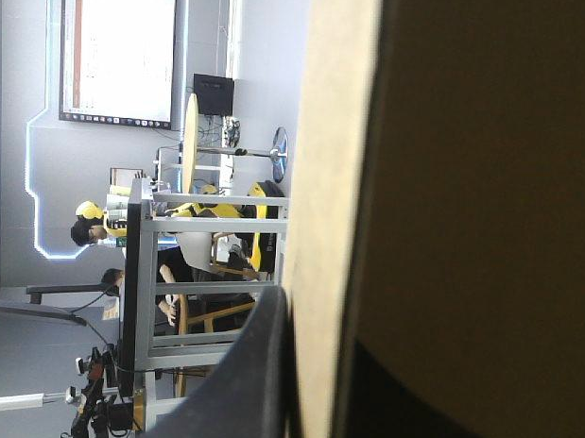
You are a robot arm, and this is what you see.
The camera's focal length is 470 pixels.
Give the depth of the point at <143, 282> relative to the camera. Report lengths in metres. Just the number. 2.04
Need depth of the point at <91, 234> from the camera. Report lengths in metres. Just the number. 3.71
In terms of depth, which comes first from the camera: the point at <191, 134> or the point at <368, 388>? point at <368, 388>
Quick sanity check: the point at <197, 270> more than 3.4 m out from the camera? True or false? True
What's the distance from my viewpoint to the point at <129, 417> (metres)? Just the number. 2.19
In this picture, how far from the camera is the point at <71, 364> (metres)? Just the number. 4.30
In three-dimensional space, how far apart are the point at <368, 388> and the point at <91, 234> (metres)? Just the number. 3.97
